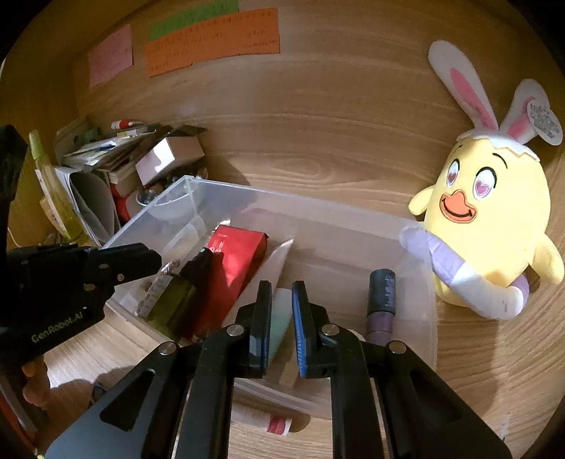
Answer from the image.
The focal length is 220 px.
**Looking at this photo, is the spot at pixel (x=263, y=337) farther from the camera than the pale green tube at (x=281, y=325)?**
No

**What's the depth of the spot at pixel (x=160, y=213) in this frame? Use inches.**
8.2

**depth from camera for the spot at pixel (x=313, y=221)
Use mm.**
209

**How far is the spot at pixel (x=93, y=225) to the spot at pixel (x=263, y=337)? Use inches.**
11.9

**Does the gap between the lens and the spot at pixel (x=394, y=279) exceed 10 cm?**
Yes

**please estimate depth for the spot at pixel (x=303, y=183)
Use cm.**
29.3

